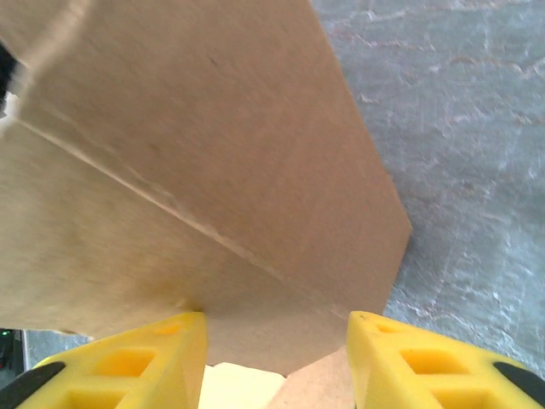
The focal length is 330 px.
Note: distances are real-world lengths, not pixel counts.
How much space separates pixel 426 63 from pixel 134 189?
0.20 metres

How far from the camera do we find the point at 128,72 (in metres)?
0.06

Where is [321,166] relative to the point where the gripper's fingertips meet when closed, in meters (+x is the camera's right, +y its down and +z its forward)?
(0.013, -0.045, 0.003)

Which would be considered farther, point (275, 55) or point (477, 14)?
point (477, 14)

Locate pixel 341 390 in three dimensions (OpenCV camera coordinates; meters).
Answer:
(0.036, 0.102, 0.179)

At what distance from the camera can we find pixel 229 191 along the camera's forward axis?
75 mm

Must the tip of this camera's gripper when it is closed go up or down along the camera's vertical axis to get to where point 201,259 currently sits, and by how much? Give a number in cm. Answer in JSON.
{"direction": "up", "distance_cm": 2.1}

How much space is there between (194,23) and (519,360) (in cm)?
17.0

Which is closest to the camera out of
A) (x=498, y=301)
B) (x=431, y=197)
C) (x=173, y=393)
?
(x=173, y=393)

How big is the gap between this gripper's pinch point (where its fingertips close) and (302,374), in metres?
0.12

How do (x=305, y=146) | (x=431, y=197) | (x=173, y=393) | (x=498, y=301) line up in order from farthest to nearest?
(x=431, y=197) → (x=498, y=301) → (x=305, y=146) → (x=173, y=393)

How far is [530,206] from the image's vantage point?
0.15 meters

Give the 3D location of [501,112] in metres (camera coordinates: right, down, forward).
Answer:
(0.114, -0.045, 0.166)

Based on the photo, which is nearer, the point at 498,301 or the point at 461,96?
the point at 498,301

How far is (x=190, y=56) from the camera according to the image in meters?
0.06

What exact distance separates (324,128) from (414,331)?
0.06 metres

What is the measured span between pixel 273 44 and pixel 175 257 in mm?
54

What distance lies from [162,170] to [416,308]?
0.495 feet

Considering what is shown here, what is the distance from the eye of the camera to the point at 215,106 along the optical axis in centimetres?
6.8

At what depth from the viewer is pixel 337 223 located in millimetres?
109

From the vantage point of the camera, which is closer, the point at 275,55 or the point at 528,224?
the point at 275,55

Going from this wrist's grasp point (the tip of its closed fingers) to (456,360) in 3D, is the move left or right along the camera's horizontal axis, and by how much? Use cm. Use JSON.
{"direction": "right", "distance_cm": 3.6}

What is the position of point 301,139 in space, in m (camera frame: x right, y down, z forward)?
(0.007, -0.016, 0.088)

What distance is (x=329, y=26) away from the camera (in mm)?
262

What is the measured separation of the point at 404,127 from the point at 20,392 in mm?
201

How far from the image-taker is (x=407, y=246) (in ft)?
0.58

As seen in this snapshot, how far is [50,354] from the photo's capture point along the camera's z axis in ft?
1.38
